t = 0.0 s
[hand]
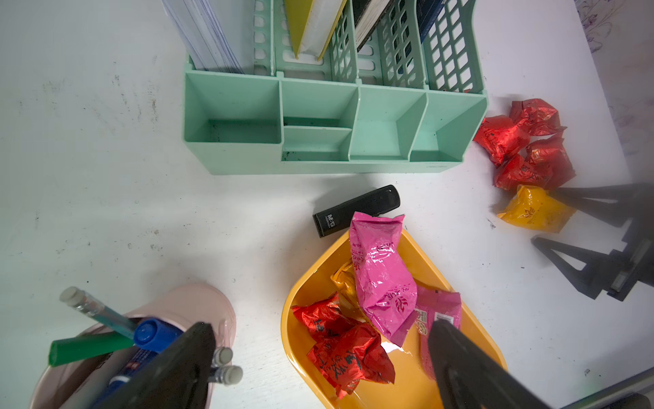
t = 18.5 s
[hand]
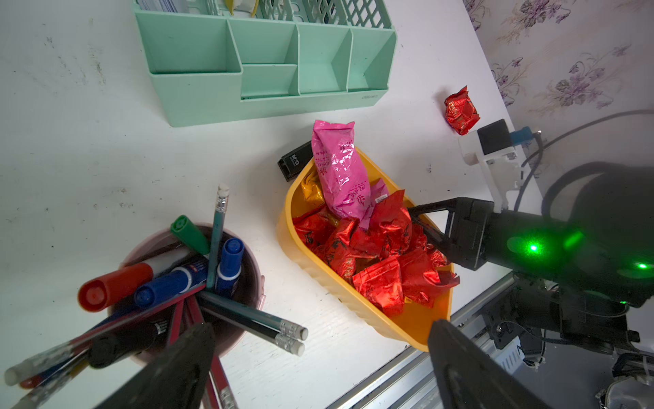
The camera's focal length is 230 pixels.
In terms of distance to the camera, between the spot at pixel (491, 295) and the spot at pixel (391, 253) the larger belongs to the spot at pixel (491, 295).
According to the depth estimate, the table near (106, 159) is 0.253 metres from the camera.
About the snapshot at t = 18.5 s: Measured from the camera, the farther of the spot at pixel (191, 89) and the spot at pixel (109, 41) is the spot at pixel (109, 41).
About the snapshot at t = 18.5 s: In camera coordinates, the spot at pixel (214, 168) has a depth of 0.295 metres.
